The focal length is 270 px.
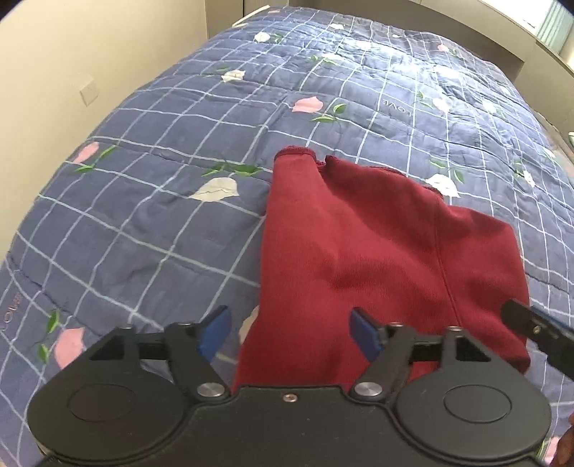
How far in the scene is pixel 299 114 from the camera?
35.8cm

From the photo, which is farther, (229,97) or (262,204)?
(229,97)

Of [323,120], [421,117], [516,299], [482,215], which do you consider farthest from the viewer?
[421,117]

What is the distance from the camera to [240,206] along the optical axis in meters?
0.28

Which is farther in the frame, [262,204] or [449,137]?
[449,137]

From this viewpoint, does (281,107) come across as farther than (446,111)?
No

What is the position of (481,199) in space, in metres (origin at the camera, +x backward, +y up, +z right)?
(-0.306, 0.069, 0.271)

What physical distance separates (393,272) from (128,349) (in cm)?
18.9

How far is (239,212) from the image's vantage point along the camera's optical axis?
0.890 feet

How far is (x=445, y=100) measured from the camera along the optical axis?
1.478 ft

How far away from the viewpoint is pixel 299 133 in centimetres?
33.6

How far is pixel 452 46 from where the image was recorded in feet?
2.01

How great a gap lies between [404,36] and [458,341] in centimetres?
104.7

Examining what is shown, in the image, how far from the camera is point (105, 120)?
0.35m

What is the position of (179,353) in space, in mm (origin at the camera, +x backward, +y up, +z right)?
(-76, -34, -35)

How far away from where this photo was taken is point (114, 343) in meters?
0.08

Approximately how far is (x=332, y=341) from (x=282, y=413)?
119 mm

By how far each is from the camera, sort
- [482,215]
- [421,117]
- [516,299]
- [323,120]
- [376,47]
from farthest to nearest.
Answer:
[376,47] → [421,117] → [323,120] → [482,215] → [516,299]

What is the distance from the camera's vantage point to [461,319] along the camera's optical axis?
0.595ft

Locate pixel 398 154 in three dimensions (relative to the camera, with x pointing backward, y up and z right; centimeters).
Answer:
(-33.9, 13.1, 15.1)

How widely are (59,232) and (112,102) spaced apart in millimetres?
1137

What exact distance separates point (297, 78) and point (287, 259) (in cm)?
38.8

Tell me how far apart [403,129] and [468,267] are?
0.27 m
